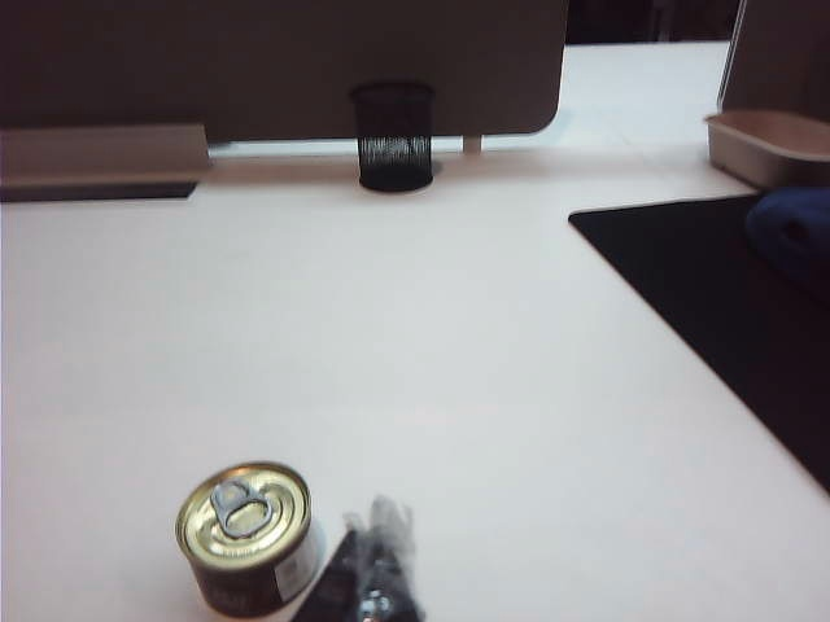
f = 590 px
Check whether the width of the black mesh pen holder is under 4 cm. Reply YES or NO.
NO
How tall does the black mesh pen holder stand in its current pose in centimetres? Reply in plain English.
Its top is 9.4 cm up.
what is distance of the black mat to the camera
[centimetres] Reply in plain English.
Roughly 48.8 cm.
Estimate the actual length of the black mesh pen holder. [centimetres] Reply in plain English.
Roughly 11.6 cm.
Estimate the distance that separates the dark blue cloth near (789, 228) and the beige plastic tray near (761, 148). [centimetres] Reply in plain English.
roughly 17.4 cm
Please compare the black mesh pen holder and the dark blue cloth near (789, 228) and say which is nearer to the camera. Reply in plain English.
The dark blue cloth is nearer.
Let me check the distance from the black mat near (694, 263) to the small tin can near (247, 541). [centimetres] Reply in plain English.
Around 40.9 cm, point to point.
